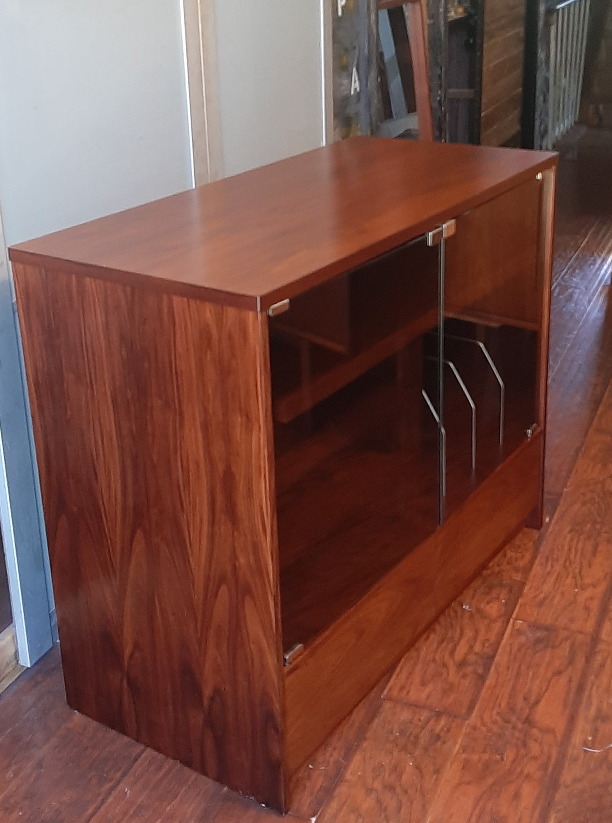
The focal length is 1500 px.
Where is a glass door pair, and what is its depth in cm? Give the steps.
Position in the image: (397, 405)
Opposite edges: (285, 649), (506, 195)
Size in pixels = √((506 - 285)² + (649 - 195)²) = 505 px
True size ≈ 74.9 cm
Depth = focal length × true size / size in pixels = 1500 × 74.9 / 505 = 222.5 cm
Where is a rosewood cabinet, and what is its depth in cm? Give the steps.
Position in the image: (282, 434)
Opposite edges: (134, 736), (430, 148)
Size in pixels = √((430 - 134)² + (736 - 148)²) = 658 px
True size ≈ 93.2 cm
Depth = focal length × true size / size in pixels = 1500 × 93.2 / 658 = 212.5 cm
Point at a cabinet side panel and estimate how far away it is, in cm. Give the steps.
Position in the image: (159, 520)
Opposite edges: (113, 286), (212, 775)
Size in pixels = √((212 - 113)² + (775 - 286)²) = 499 px
True size ≈ 68.4 cm
Depth = focal length × true size / size in pixels = 1500 × 68.4 / 499 = 205.6 cm
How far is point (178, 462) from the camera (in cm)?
200.7
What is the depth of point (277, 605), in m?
1.996
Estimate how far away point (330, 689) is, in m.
2.186
